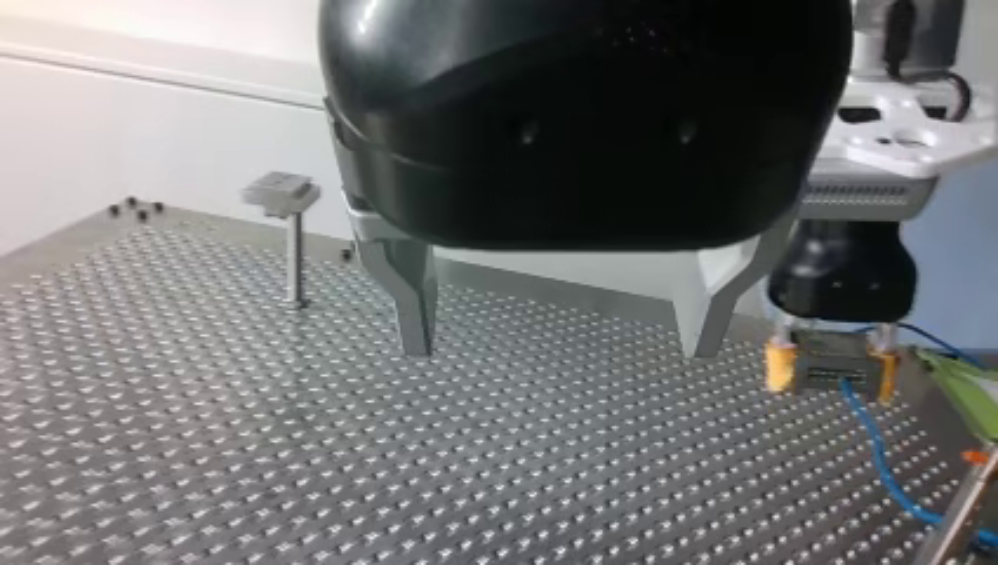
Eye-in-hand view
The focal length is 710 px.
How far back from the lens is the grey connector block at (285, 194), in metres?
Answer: Roughly 0.506 metres
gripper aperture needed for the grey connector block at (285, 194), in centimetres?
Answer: Roughly 5.4 centimetres
